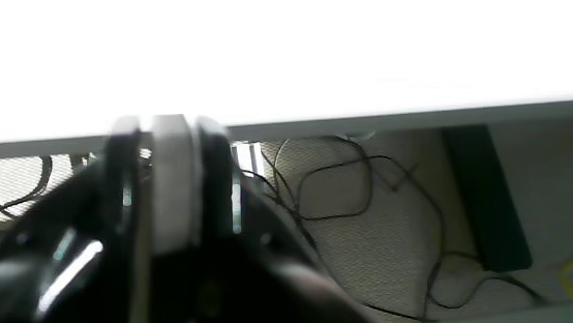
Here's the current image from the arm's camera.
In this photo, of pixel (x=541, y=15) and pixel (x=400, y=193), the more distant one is pixel (x=400, y=193).
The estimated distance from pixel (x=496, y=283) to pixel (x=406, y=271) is sixteen centimetres.
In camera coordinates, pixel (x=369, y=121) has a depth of twenty-eight centimetres.
